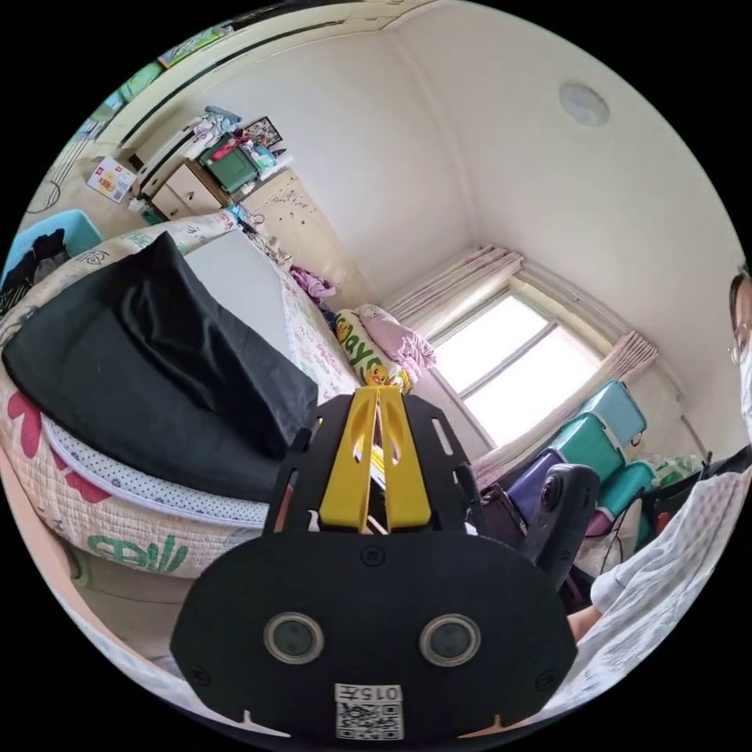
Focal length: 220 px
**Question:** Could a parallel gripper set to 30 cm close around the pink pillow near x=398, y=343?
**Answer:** Yes

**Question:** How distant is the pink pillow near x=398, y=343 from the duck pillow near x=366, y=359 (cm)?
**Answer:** About 25.1 cm apart.

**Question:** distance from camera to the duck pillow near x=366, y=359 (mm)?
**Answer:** Estimated at 1562 mm.

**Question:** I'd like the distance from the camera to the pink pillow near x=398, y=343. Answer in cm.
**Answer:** Roughly 149.6 cm from the viewpoint.

